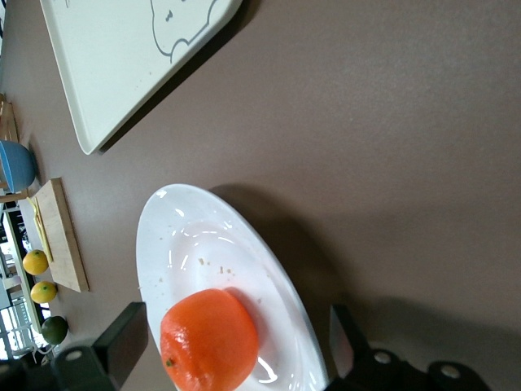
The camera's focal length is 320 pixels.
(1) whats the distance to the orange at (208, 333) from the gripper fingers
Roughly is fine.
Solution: About 6 cm.
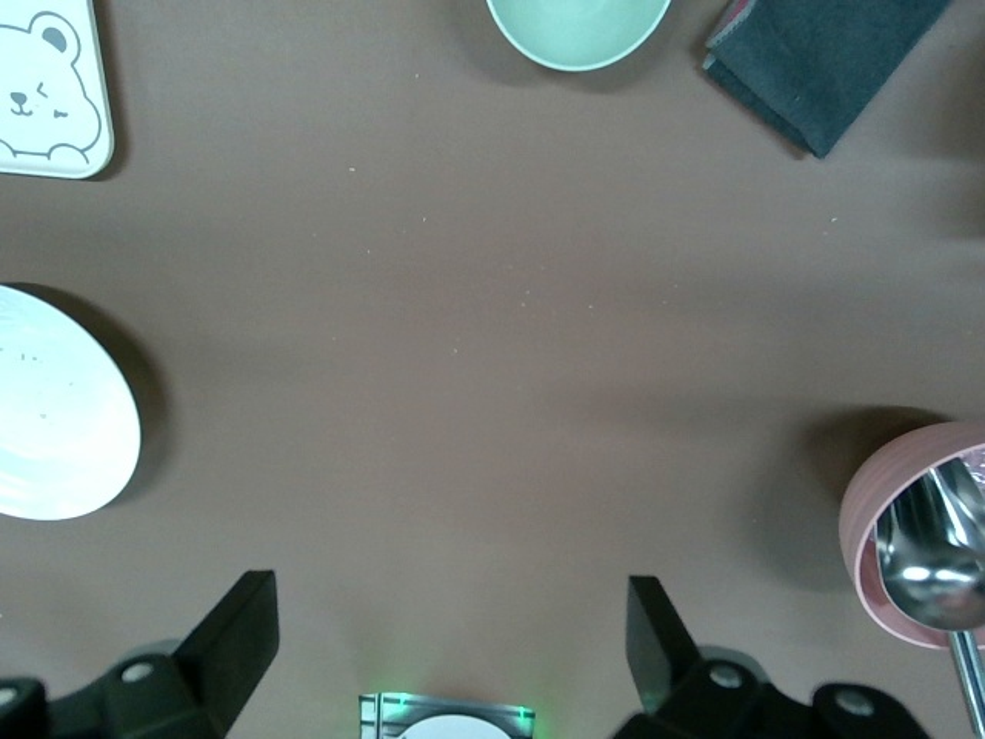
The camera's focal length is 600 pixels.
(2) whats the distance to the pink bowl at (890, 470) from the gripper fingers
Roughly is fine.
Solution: About 43 cm.
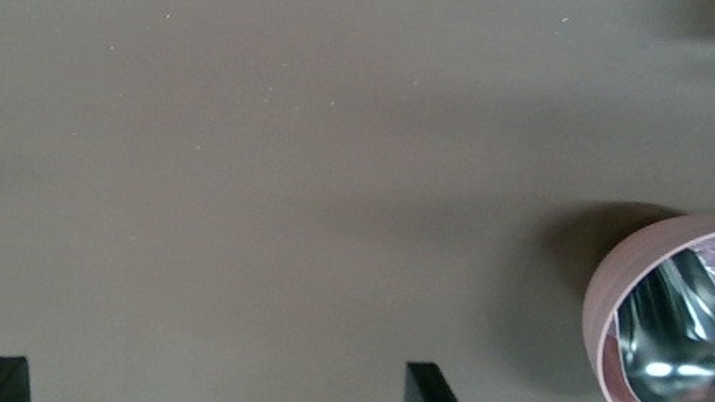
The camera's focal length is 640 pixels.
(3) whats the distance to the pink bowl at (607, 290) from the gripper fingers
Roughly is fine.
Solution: About 44 cm.
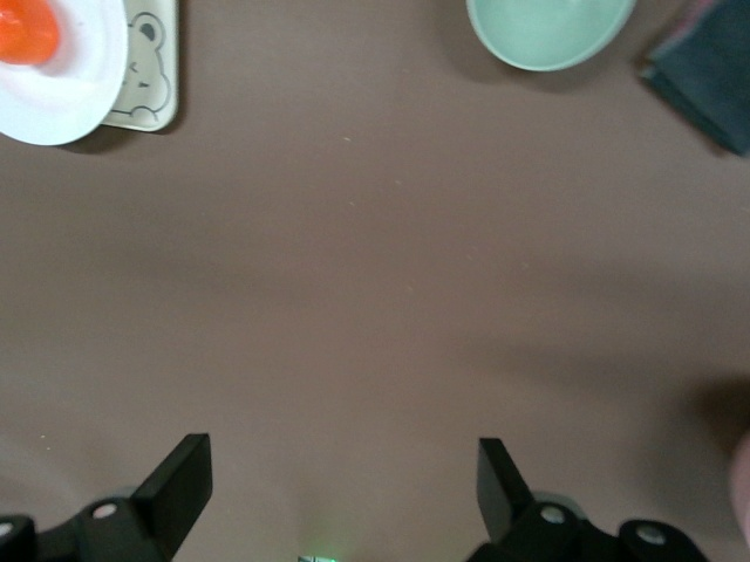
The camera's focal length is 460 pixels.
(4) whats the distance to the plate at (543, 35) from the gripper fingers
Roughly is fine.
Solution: About 38 cm.
